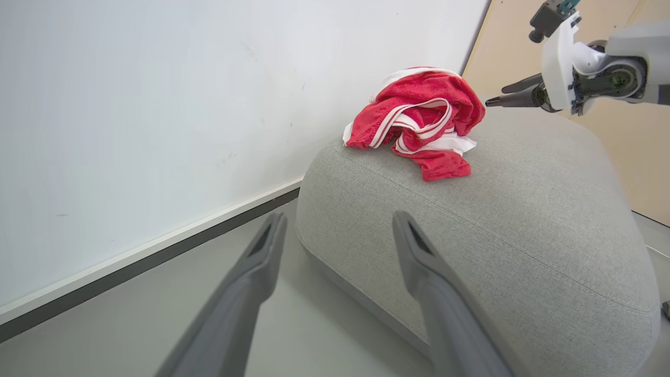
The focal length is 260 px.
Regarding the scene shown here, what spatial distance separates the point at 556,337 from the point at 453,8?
1.260m

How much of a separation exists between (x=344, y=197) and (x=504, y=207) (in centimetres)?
23.5

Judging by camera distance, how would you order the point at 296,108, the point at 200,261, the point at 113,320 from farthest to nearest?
the point at 296,108 > the point at 200,261 > the point at 113,320

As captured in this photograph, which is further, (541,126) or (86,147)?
(541,126)

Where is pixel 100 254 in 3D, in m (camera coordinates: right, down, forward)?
(-0.436, 0.122, 0.466)

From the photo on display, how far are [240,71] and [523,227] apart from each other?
1.814 feet

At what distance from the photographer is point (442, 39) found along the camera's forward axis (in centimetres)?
117.5

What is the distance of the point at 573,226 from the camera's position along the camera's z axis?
1.132 ft

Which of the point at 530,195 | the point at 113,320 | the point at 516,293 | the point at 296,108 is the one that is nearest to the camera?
the point at 516,293

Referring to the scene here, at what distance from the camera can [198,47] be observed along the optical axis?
446 mm

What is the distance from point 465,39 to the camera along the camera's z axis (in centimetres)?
139.3

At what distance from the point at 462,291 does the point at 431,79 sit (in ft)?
1.362

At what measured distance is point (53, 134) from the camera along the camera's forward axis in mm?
346

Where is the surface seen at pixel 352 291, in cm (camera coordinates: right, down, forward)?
(3.6, 20.7, 51.7)

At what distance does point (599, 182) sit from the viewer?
43.9 centimetres

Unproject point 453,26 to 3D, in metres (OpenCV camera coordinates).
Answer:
(0.532, -0.731, 1.190)

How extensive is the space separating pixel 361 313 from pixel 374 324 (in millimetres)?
35

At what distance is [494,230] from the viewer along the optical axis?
0.345 meters

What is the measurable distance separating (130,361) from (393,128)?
0.587 m

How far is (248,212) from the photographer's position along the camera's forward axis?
72.6 cm

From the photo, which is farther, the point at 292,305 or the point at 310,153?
the point at 310,153

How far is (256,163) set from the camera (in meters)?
0.675

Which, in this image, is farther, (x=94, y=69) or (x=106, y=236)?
(x=106, y=236)
